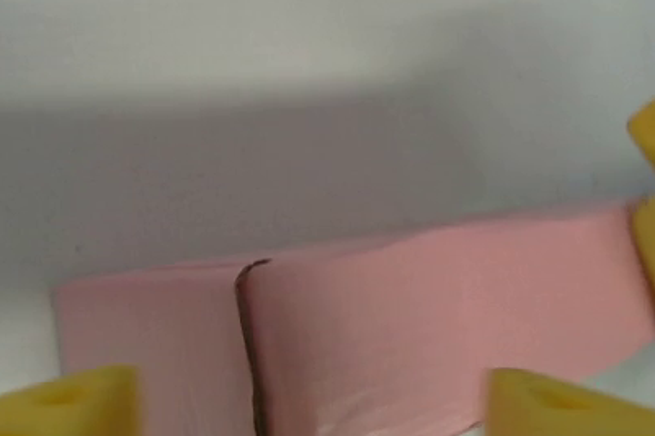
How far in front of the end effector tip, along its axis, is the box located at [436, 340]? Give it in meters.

Roughly 0.022 m.

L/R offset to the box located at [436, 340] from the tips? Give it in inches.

Just about 0.9 in to the right.

